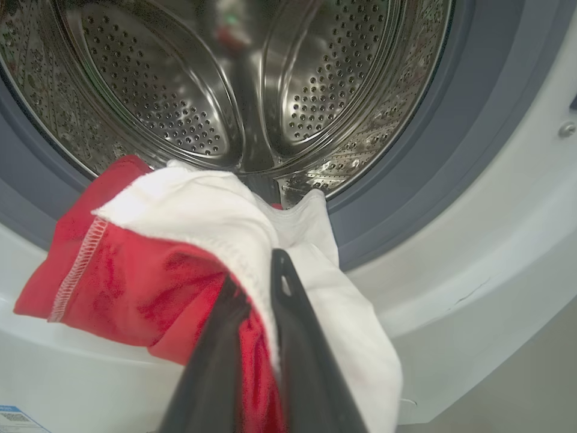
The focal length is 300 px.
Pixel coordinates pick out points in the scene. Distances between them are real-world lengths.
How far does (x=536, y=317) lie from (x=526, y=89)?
21.3 cm

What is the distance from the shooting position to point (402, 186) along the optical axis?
20.5cm

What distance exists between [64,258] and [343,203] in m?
0.191

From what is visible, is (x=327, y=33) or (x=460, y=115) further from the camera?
(x=327, y=33)

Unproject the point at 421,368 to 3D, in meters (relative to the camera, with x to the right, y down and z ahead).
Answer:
(0.135, 0.156, 0.312)

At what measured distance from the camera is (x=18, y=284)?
0.640 ft

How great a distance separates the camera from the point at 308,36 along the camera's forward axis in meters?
0.432

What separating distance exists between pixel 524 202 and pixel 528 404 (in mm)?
487

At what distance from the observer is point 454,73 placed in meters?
0.175

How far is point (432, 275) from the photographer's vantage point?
0.788 feet

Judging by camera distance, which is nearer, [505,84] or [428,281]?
[505,84]

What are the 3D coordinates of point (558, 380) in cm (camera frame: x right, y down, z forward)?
(47.2, 28.6, 53.5)

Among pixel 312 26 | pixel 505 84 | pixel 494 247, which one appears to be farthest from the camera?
pixel 312 26

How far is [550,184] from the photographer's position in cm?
19.6

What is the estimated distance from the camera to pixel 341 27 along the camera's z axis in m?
0.428

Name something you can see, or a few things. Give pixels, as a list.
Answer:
- drum [165, 90]

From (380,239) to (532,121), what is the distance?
4.25 inches

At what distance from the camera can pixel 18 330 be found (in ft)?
0.674
